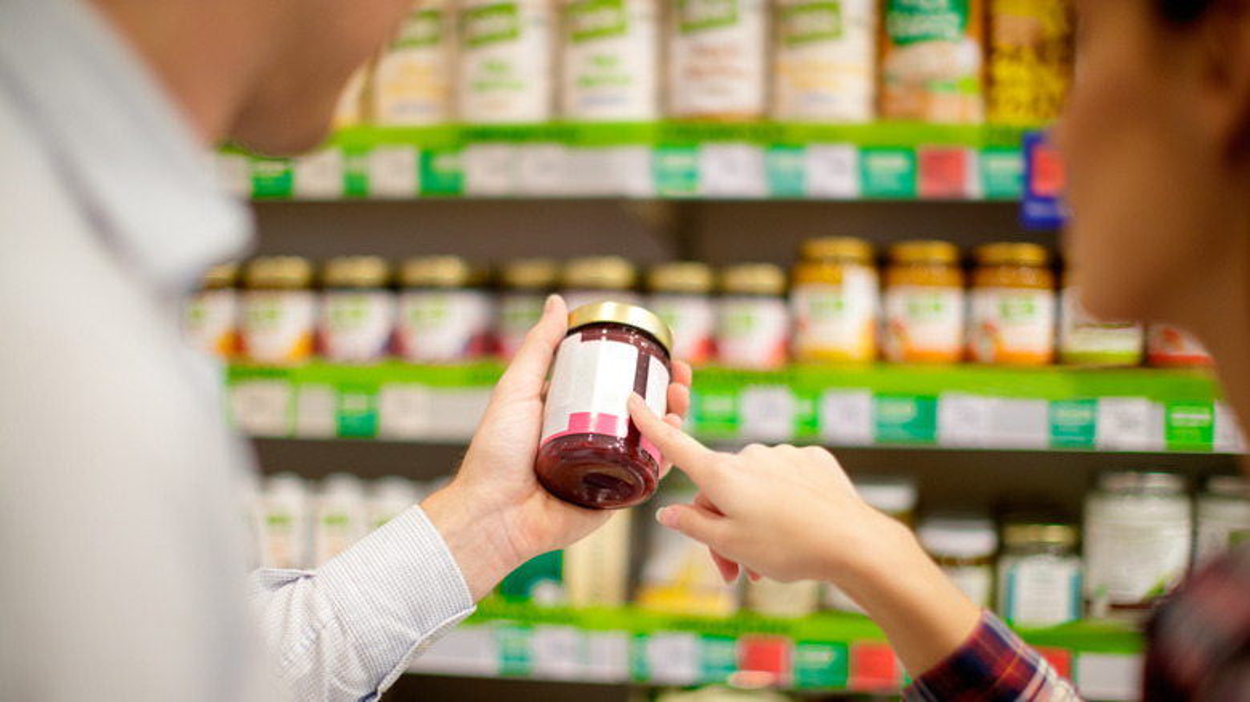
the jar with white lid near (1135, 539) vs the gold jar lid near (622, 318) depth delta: 28.3 centimeters
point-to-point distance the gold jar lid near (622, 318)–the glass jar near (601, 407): 6.6 centimeters
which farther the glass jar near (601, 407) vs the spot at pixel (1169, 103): The glass jar near (601, 407)
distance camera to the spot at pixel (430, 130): 105.5 centimeters
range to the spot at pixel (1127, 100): 55.4 centimeters
